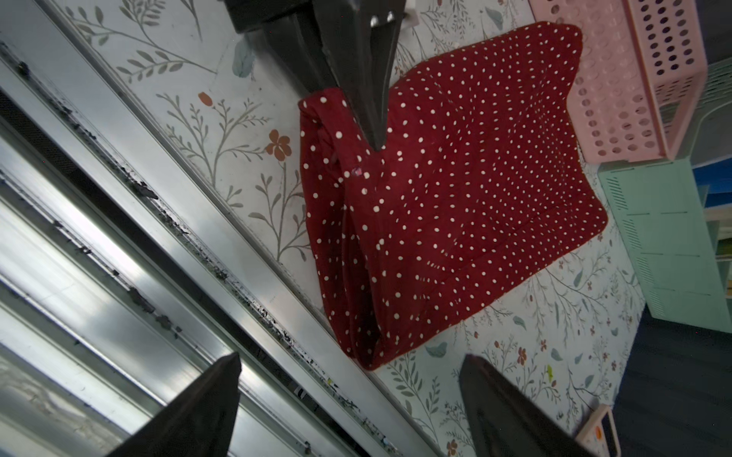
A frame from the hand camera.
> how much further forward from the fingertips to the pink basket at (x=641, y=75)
The pink basket at (x=641, y=75): 28.4 centimeters.
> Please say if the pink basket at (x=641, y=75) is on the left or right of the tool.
I'd say right.
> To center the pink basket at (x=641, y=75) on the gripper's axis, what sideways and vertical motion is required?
It's 33.3 centimeters right and 10.1 centimeters up in the gripper's frame.
